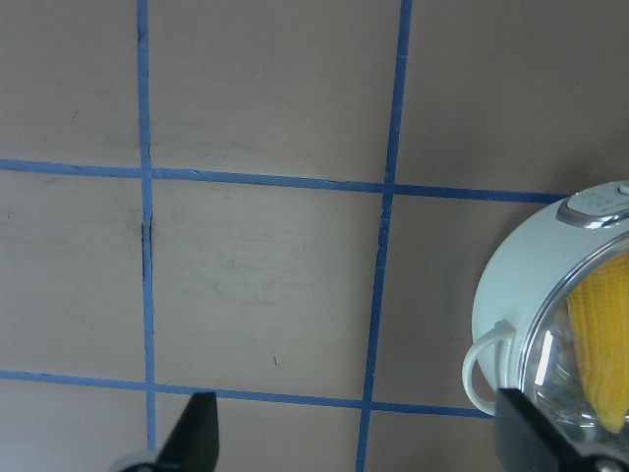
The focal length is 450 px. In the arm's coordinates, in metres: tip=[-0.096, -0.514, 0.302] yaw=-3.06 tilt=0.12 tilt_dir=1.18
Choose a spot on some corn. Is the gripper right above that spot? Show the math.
Corn: pixel (600, 302)
Going straight down, the gripper lands at: (345, 232)
Offset right in the image ≈ 0.205 m
Offset up in the image ≈ -0.040 m
Image right, in the arm's axes = (cos(yaw), sin(yaw)) = (cos(-3.06), sin(-3.06)) = (-0.997, -0.082)
Image up, in the arm's axes = (-sin(yaw), cos(yaw)) = (0.082, -0.997)
Move = offset right × image right + offset up × image up = 0.205 × (-0.997, -0.082) + (-0.040) × (0.082, -0.997) = (-0.208, 0.023) m
New position = tip + move = (-0.096, -0.514) + (-0.208, 0.023) = (-0.304, -0.491) m
Distance to move = √((-0.208)² + 0.023²) = 0.209 m
Lined up (within 0.02 m)? 0.209 ≥ 0.02, so no
